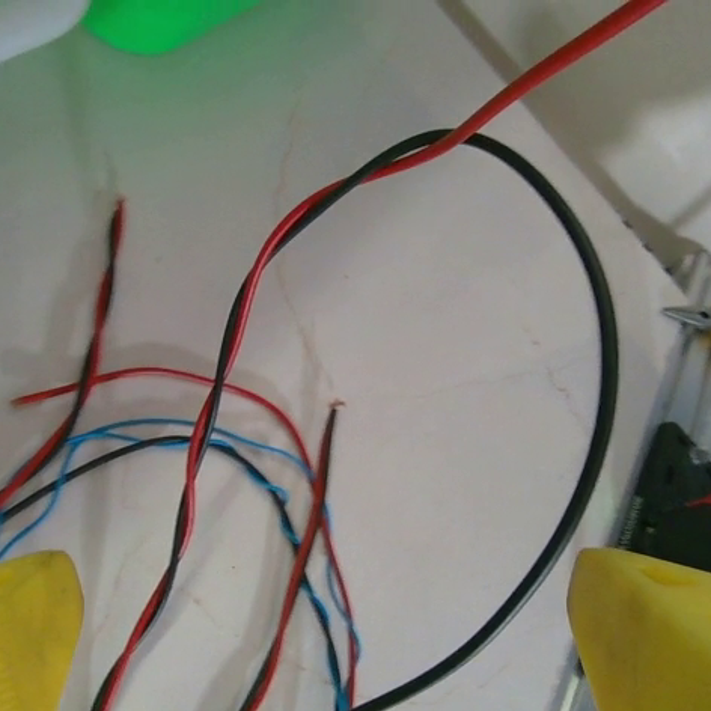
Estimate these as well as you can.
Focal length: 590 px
Is the gripper's fingertip position short of the green basket at x=137, y=26 after moving 35 centimetres forward?
no
For the green basket at x=137, y=26 to end up horizontally centred in the image, which way sideways does it need to move?
right
